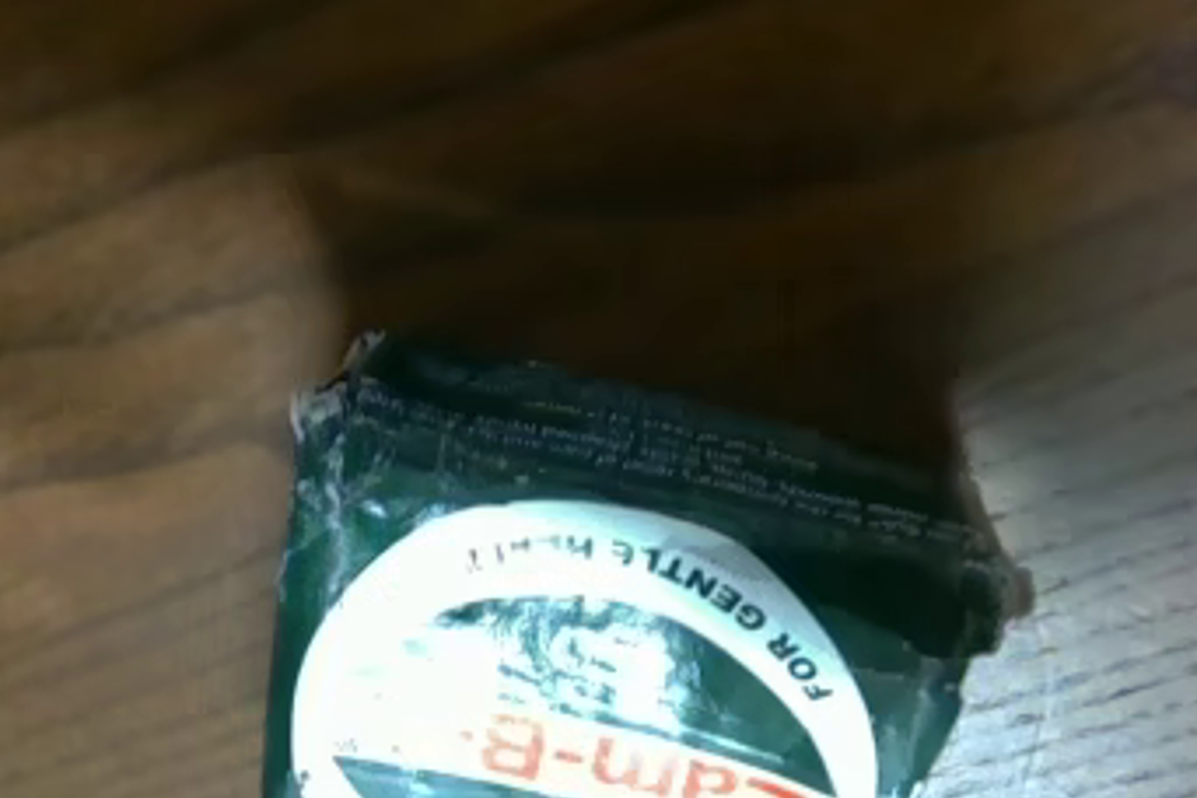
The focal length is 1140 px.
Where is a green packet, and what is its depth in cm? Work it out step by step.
Position in the image: (638, 610)
Edges: (281, 611), (921, 779)
Span in the image = √((921 - 281)² + (779 - 611)²) = 662 px
True span ≈ 6.0 cm
Depth = focal length × true span / span in the image = 1140 × 6.0 / 662 = 10.3 cm
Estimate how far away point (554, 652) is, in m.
0.103
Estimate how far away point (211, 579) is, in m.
0.135
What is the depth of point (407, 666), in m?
0.105
